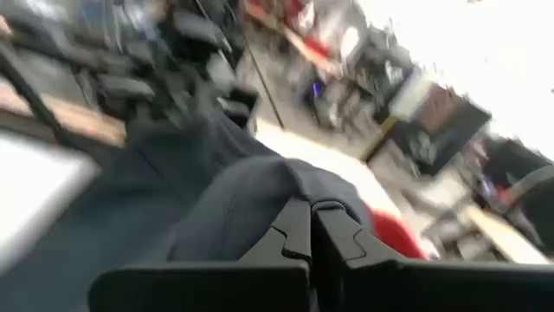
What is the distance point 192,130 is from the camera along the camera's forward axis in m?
0.313

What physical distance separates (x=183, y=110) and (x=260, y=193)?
243mm

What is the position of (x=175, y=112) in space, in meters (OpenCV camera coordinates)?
(-0.120, -0.052, 0.326)

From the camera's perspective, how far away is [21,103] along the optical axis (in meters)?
0.645

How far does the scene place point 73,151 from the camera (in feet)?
2.141

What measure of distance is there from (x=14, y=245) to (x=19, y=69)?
355mm

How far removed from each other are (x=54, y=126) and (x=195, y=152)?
51.4 centimetres

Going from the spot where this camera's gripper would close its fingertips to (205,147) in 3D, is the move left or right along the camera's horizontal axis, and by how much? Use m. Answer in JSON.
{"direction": "left", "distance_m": 0.088}

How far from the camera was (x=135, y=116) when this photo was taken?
0.324m

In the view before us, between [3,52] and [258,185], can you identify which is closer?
[258,185]

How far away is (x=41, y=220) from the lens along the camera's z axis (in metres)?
0.505

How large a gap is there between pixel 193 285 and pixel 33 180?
2.312ft

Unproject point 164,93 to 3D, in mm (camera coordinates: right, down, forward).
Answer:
(-133, -75, 327)

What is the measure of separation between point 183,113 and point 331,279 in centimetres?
29.6

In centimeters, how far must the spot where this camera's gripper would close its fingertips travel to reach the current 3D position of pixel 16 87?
71.0

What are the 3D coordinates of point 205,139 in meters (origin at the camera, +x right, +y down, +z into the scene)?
(-0.079, -0.019, 0.304)

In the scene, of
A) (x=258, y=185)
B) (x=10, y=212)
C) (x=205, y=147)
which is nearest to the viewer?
(x=258, y=185)

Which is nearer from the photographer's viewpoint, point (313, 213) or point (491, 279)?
point (491, 279)

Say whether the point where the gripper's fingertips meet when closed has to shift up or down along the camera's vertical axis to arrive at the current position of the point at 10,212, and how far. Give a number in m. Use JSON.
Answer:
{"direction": "down", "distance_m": 0.079}

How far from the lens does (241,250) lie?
114 mm

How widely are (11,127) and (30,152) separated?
0.216ft

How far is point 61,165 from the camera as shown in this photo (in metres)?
0.612

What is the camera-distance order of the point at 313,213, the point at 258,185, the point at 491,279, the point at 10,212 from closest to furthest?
the point at 491,279, the point at 313,213, the point at 258,185, the point at 10,212

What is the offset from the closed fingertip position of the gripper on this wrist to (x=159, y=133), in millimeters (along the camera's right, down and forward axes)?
(-146, -46, 212)

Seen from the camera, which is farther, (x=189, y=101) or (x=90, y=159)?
(x=90, y=159)

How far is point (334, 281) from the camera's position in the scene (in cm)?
6.6

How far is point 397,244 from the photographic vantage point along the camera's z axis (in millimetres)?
807
